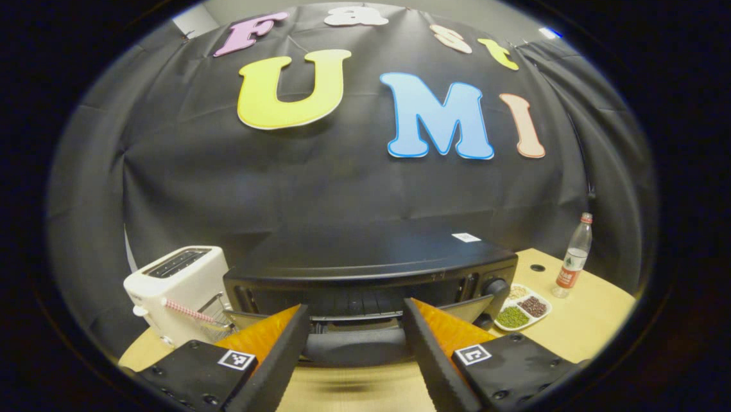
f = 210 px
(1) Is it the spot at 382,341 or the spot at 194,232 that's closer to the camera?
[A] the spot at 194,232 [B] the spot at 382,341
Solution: B
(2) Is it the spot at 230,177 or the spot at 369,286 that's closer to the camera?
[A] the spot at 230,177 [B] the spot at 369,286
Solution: B
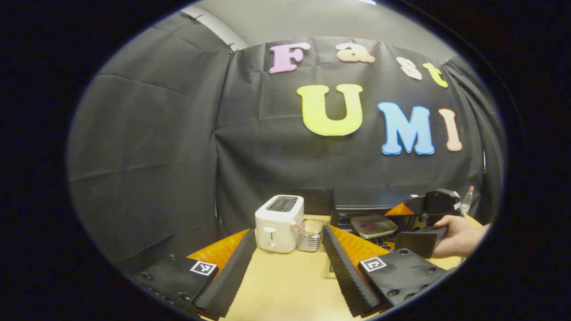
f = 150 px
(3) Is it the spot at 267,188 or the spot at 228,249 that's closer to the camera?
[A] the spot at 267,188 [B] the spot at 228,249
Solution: B
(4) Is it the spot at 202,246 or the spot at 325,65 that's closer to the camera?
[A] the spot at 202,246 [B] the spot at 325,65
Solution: A
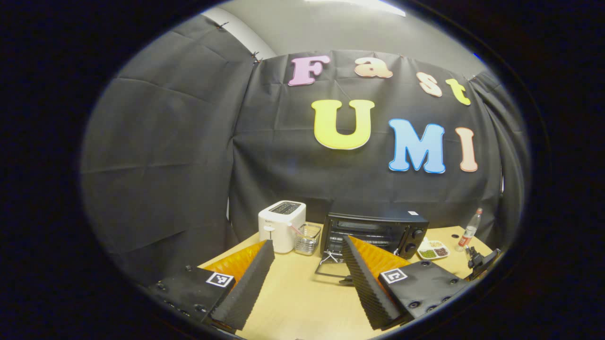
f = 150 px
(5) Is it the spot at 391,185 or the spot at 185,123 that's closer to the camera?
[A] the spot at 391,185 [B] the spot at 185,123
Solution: B
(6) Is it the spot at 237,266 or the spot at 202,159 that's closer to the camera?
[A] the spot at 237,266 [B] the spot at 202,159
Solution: A
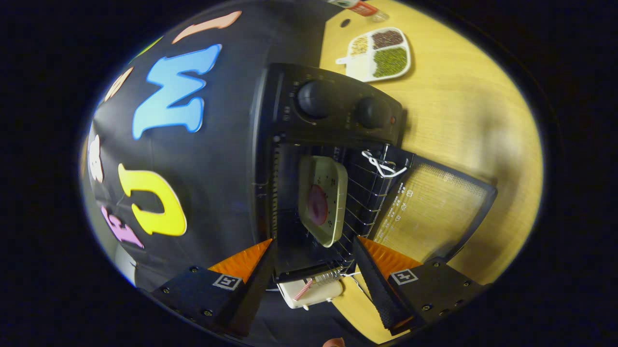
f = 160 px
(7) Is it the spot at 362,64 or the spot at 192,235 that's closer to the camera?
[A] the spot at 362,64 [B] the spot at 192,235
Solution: A
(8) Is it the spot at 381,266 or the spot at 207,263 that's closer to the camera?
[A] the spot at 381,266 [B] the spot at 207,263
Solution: A
